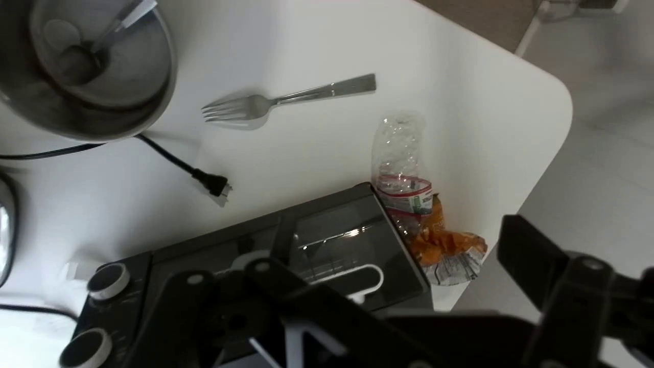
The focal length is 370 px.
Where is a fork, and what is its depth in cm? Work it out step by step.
Location: (248, 108)
Edges: (203, 116), (375, 85)
Apparent size = sqrt((375 - 203)^2 + (116 - 85)^2) = 175 px
Real size: about 20.9 cm
Depth = focal length * real size / apparent size = 370 * 20.9 / 175 = 44.2 cm
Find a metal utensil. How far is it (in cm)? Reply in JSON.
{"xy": [80, 63], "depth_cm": 36.8}
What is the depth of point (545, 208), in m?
1.031
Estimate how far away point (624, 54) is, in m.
0.932
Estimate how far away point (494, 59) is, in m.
0.472
